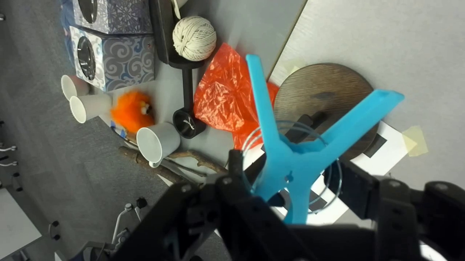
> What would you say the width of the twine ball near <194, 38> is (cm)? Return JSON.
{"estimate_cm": 8.3}
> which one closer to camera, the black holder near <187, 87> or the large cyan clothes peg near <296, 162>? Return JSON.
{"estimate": "large cyan clothes peg"}
